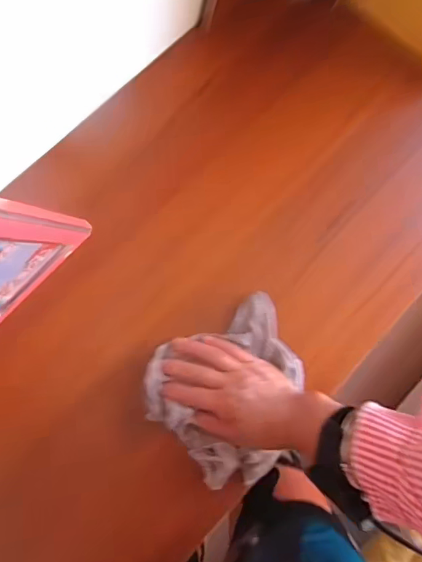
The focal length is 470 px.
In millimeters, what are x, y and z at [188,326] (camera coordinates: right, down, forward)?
(-30, 54, 591)

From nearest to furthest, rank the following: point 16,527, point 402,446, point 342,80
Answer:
1. point 402,446
2. point 16,527
3. point 342,80

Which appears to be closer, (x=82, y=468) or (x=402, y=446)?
(x=402, y=446)

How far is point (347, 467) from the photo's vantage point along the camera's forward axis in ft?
1.467

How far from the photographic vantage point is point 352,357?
0.595 metres

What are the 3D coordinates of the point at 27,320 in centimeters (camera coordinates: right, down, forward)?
(-22.0, 4.7, 54.9)

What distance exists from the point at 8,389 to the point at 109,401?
118 millimetres

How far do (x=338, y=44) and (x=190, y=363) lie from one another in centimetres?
46.6

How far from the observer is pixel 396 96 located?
644 mm

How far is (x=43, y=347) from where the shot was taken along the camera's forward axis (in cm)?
55.8

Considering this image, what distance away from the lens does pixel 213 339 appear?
555 millimetres

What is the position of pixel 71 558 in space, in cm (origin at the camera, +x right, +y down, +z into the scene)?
(-15.8, 30.4, 54.6)

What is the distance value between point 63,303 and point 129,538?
273 mm

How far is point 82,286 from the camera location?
0.568 meters

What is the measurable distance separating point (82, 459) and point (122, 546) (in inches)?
3.95

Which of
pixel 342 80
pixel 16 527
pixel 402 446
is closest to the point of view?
pixel 402 446

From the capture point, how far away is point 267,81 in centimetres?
60.9

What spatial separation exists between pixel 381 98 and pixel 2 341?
581mm

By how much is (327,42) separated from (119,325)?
0.468 meters

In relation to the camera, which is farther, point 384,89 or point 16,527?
point 384,89

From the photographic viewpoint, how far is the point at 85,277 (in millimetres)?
569

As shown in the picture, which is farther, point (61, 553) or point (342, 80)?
point (342, 80)

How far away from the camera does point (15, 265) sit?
1.229 feet
